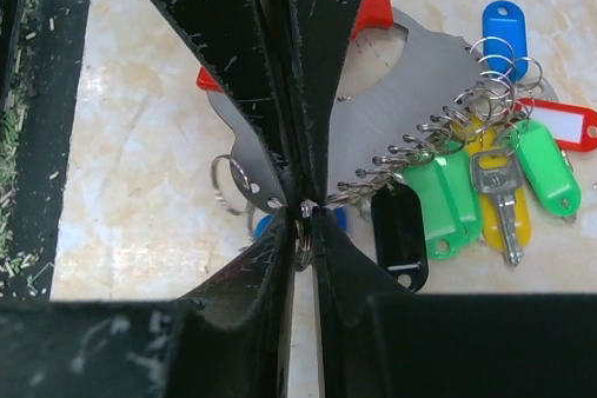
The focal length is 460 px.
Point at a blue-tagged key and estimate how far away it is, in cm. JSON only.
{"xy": [502, 15], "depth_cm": 24.1}
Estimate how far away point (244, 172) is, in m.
0.163
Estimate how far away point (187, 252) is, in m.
0.199
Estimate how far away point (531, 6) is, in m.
0.252
